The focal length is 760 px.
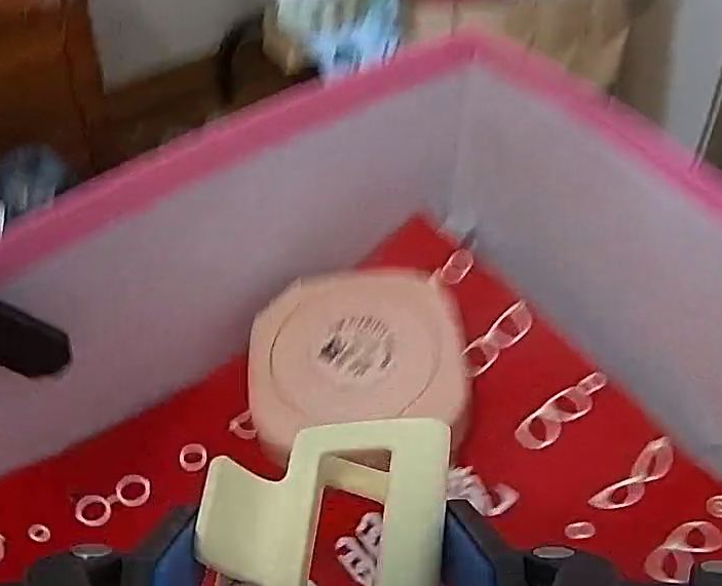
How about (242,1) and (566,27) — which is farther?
(242,1)

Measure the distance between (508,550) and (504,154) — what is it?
198 millimetres

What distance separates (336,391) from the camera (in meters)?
0.25

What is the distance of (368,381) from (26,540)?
12.7 cm

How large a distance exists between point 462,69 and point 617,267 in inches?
3.56

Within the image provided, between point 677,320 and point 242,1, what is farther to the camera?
point 242,1

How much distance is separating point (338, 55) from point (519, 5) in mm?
353

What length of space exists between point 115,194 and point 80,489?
106 millimetres

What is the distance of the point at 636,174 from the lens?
0.23m

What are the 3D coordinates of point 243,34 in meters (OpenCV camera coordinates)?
(-0.228, -0.520, 1.461)

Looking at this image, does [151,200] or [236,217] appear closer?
[151,200]

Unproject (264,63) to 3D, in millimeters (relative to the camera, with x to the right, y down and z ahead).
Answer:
(-199, -488, 1563)

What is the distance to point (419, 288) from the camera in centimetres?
27.4

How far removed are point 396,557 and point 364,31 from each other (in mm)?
1051

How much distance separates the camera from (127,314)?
0.782 feet

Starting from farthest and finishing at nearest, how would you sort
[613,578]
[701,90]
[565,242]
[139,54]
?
1. [139,54]
2. [701,90]
3. [565,242]
4. [613,578]

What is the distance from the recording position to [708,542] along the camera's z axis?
23.0 centimetres

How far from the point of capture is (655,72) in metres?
1.14

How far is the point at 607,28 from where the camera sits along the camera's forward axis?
98.5 centimetres

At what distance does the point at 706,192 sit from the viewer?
0.22m

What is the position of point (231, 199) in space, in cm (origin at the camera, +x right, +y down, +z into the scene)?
(-4.1, -3.0, 24.1)

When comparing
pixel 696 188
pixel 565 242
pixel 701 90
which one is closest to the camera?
pixel 696 188

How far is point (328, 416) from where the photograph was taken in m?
0.25
